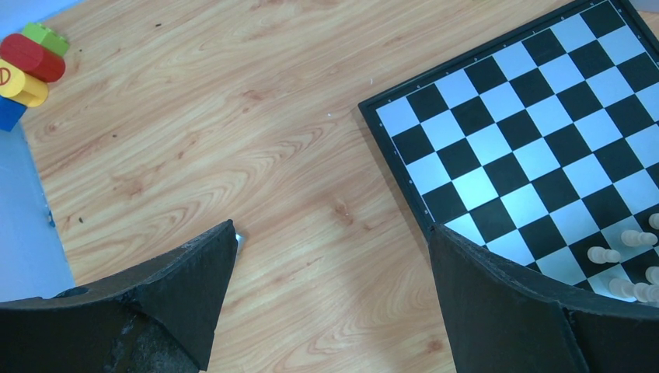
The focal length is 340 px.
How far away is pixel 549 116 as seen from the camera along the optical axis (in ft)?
1.159

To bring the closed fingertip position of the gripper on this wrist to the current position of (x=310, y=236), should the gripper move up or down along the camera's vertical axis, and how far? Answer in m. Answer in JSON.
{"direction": "down", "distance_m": 0.035}

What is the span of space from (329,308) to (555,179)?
0.273 metres

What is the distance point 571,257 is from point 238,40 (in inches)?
17.74

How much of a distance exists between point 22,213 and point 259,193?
300mm

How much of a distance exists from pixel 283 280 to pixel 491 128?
0.280 metres

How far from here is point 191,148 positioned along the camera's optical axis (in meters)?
0.408

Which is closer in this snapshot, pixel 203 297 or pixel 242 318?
pixel 203 297

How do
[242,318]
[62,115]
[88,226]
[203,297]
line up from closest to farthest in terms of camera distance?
[203,297], [242,318], [88,226], [62,115]

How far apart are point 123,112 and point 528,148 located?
482 millimetres

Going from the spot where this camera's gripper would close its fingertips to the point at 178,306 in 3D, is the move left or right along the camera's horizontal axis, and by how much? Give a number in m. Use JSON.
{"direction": "left", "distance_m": 0.042}

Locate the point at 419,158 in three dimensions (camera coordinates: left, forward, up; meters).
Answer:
(-0.090, 0.360, 0.033)

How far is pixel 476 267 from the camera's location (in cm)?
10.0

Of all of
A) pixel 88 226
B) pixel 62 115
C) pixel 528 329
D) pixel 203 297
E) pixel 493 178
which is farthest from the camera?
pixel 62 115

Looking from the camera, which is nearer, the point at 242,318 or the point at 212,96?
the point at 242,318

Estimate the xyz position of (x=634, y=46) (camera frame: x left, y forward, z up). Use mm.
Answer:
(-321, 357, 154)

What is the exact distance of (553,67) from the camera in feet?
1.186

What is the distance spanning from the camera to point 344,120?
396mm

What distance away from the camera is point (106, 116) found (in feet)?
1.397

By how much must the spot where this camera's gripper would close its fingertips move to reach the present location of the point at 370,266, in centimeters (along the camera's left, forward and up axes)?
(-3.9, 21.9, -6.6)

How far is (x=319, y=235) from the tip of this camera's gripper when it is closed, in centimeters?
23.2

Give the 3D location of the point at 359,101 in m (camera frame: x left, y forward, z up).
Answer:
(-0.028, 0.398, 0.104)

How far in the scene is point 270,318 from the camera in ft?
1.211

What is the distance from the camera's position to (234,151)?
403 millimetres

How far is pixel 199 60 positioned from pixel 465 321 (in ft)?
1.433

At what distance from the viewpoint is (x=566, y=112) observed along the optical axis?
0.353m

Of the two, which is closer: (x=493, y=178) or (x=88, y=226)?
(x=493, y=178)
